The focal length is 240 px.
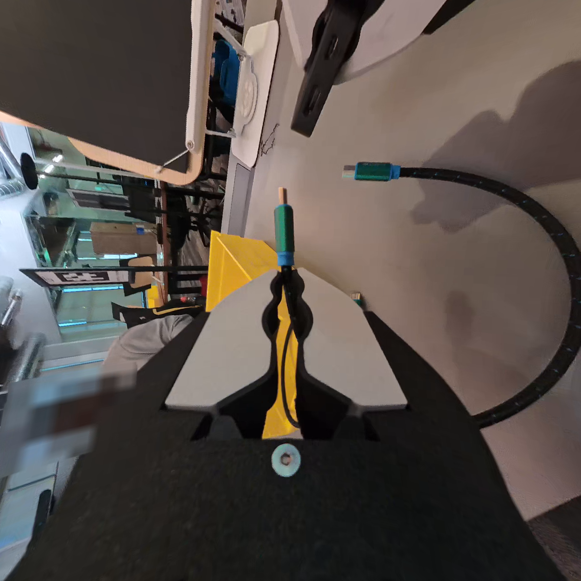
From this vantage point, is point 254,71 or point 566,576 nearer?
point 566,576

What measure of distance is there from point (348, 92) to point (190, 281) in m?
4.29

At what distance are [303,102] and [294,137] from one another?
0.934ft

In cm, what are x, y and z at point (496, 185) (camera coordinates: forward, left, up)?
(16.9, -14.3, 7.3)

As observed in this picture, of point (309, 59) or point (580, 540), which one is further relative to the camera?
point (580, 540)

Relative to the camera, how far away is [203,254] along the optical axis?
12.761 feet

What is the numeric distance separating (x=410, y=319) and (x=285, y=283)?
16.1 cm

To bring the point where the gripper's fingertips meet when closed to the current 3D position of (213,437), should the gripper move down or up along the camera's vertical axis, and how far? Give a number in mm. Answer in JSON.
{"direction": "down", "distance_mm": 43}

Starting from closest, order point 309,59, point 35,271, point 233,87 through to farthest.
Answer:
point 309,59
point 35,271
point 233,87

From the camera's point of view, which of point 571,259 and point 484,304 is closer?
point 571,259

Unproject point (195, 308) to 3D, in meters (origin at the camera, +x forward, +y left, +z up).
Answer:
(1.383, 0.542, -0.100)

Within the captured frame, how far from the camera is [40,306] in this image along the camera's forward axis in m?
4.72

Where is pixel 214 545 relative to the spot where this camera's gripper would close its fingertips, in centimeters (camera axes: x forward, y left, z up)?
(-10.4, 1.1, -5.0)

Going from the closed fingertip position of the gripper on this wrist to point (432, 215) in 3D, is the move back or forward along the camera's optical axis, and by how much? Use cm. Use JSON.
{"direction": "forward", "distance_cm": 7.1}

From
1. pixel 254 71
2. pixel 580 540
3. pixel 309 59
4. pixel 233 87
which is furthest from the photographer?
pixel 233 87

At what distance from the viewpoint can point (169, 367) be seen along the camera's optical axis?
73 mm

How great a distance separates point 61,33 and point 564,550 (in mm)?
769

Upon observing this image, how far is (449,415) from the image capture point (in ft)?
0.20

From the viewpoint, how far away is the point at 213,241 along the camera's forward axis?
45.2 centimetres

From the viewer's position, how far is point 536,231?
15.9 cm

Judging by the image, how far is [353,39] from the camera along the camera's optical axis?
0.12 m

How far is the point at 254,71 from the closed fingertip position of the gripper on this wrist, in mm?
536

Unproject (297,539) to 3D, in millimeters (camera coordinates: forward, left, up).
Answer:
(40, -1, -40)

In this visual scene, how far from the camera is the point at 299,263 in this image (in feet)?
1.29

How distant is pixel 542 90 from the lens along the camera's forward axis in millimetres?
152

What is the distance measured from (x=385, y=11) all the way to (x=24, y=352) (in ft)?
22.14

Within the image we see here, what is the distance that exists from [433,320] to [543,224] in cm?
9.9
